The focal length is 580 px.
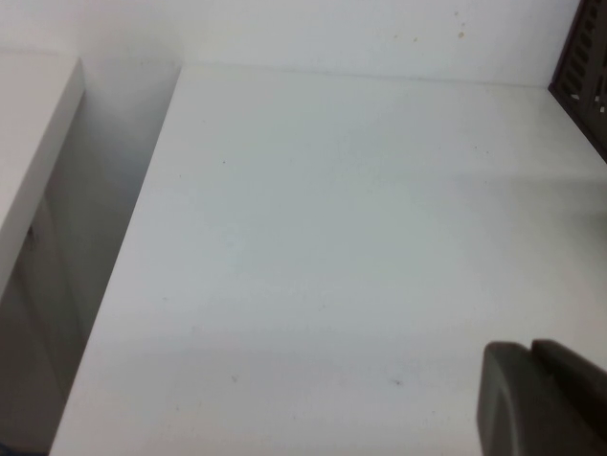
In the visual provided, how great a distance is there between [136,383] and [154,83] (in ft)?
1.14

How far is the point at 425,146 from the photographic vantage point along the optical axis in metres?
0.48

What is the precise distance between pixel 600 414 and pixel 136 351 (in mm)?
249

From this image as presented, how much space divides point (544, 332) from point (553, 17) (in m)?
0.35

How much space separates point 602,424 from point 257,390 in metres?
0.22

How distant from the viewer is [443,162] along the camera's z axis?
1.524 feet

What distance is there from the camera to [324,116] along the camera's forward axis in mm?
500

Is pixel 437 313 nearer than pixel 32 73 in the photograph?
Yes

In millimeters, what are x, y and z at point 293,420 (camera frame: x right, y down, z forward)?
(-5, 91, 275)

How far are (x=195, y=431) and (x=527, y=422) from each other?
213mm

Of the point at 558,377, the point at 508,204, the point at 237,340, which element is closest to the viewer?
the point at 558,377

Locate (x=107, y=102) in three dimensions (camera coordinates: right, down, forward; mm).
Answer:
(-187, -121, 557)

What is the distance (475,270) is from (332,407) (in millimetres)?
144

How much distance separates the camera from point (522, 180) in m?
0.46

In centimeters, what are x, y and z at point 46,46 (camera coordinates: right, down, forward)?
(-22.9, -16.2, 52.0)

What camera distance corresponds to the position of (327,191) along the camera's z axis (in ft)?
1.37

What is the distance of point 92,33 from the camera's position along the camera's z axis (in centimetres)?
51.6

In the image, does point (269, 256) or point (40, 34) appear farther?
point (40, 34)

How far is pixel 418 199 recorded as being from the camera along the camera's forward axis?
16.61 inches

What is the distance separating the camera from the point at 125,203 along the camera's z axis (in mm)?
637

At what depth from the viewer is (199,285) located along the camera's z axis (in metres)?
0.33

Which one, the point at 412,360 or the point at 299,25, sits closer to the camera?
the point at 412,360

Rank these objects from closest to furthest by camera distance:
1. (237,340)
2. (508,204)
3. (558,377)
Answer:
(558,377)
(237,340)
(508,204)
